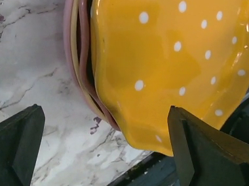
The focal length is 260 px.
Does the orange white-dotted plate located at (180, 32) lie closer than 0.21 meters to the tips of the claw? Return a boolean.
true
